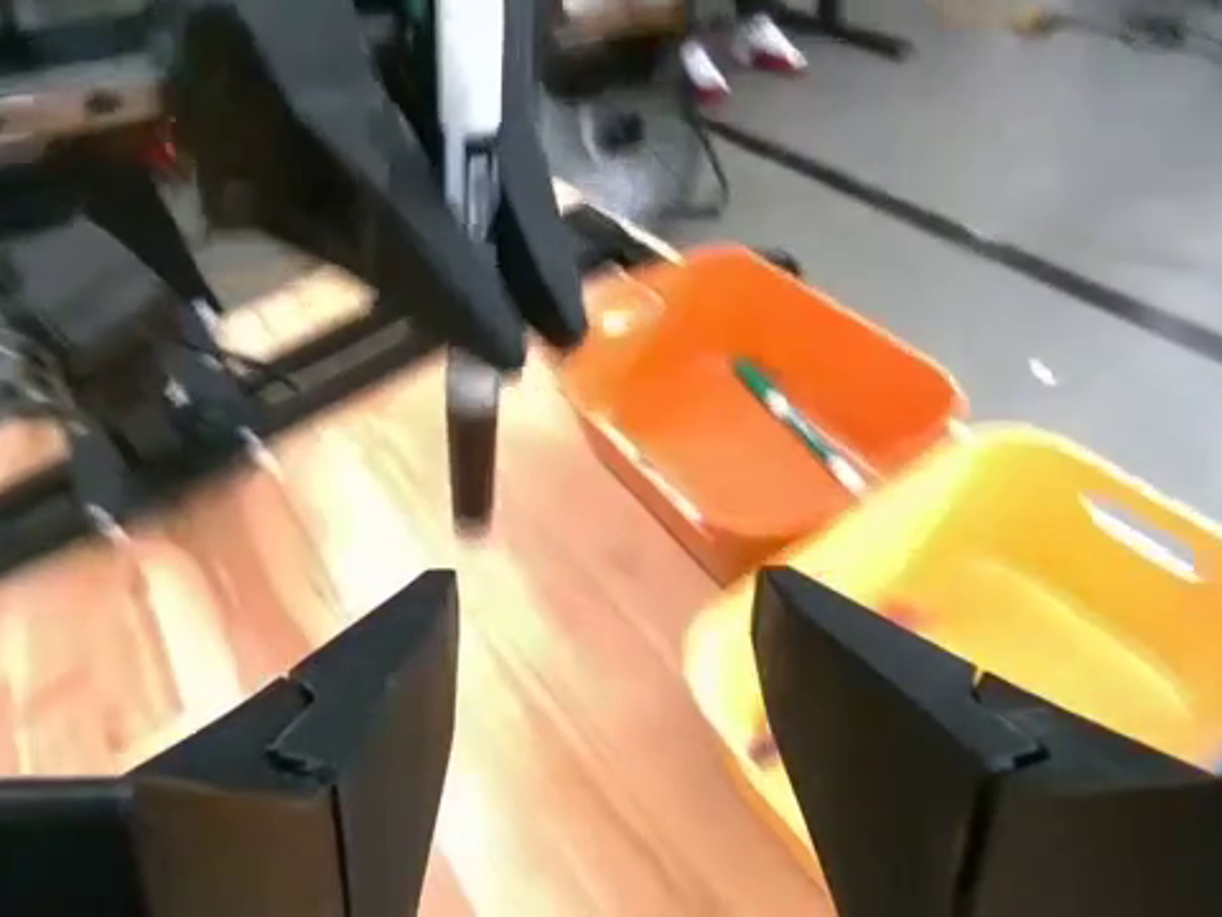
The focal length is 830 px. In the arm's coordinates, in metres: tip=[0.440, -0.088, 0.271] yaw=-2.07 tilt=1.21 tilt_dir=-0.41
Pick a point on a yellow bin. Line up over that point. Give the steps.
Yellow bin: at (1017, 548)
Where the gripper would land: below the image
Offset right in the image ≈ 0.164 m
Offset up in the image ≈ 0.194 m
Image right, in the arm's axes = (cos(yaw), sin(yaw)) = (cos(-2.07), sin(-2.07)) = (-0.479, -0.878)
Image up, in the arm's axes = (-sin(yaw), cos(yaw)) = (0.878, -0.479)
Move = offset right · image right + offset up · image up = 0.164 · (-0.479, -0.878) + 0.194 · (0.878, -0.479) = (0.092, -0.237) m
Goal = tip + move = (0.440, -0.088) + (0.092, -0.237) = (0.532, -0.325) m
Length of the move = √(0.092² + (-0.237)²) = 0.254 m
Lined up before the move (within 0.02 m)? 0.254 ≥ 0.02, so no
